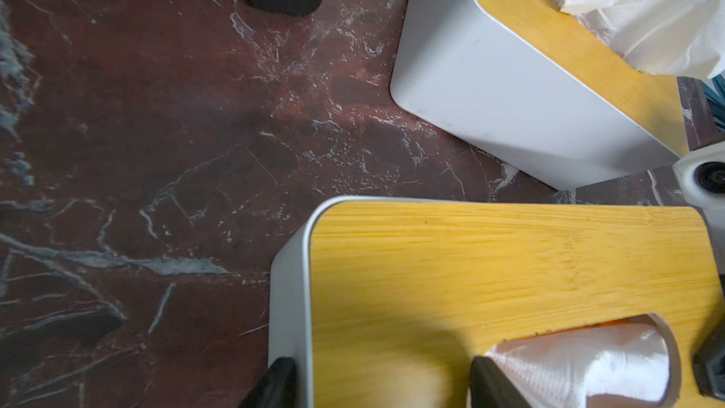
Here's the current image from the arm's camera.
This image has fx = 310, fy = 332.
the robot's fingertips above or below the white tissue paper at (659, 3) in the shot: below
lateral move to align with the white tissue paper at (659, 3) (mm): right: 161
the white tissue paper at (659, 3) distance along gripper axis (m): 0.143
